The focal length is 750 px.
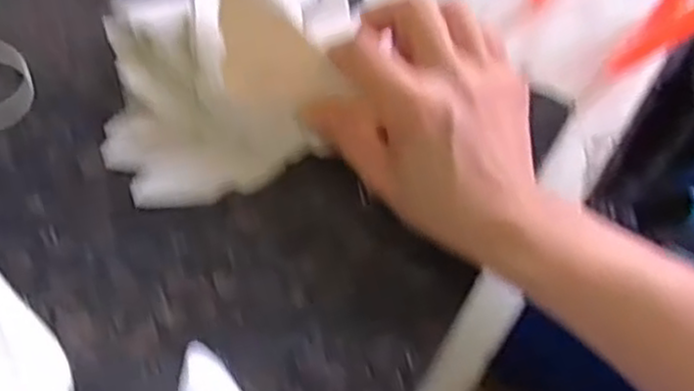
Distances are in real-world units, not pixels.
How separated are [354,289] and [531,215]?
0.096m

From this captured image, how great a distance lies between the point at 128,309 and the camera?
388 millimetres

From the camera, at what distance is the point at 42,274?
389mm

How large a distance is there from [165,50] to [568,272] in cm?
24.1

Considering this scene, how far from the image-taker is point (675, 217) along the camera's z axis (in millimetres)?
577

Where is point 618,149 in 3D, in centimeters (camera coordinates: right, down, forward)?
(16.0, -2.7, 49.2)

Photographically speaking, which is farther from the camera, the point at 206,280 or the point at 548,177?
the point at 548,177

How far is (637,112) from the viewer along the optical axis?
1.650 feet

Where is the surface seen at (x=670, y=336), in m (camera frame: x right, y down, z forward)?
(0.139, 0.063, 0.361)

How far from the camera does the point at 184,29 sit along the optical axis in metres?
0.420

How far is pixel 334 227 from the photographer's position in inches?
16.31

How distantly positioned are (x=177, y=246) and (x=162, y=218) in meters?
0.020

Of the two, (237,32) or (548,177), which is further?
(548,177)

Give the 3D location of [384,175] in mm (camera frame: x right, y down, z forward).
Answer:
(17, -10, 403)

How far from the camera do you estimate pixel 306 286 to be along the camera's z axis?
40.3 cm

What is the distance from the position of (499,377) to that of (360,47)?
80.8cm

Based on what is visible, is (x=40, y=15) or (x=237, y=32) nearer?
(x=237, y=32)

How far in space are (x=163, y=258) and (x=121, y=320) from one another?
0.134ft

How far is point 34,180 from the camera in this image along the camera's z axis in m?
0.412

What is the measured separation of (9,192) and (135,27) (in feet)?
0.392

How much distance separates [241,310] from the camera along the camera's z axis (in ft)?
1.295
